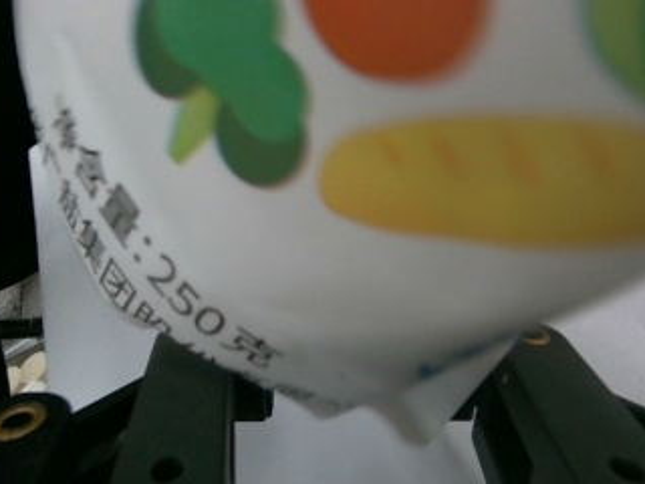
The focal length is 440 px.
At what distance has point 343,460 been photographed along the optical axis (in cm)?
11.9

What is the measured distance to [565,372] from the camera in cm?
6.9

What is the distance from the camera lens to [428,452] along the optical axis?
114 millimetres

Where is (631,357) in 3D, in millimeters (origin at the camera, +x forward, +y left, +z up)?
(117, -80, -30)

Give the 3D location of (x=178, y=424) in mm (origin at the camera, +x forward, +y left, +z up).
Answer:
(58, 19, -25)

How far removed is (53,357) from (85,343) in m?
0.016

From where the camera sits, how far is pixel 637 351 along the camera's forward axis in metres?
0.118

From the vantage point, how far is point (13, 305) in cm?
120.8

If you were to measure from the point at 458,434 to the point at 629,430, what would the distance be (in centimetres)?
5.7

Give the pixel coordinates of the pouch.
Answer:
(377,152)

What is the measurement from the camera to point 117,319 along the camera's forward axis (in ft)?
0.584

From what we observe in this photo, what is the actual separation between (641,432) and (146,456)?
0.063 m

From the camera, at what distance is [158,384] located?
0.212 ft

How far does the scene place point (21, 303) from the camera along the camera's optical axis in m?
1.201
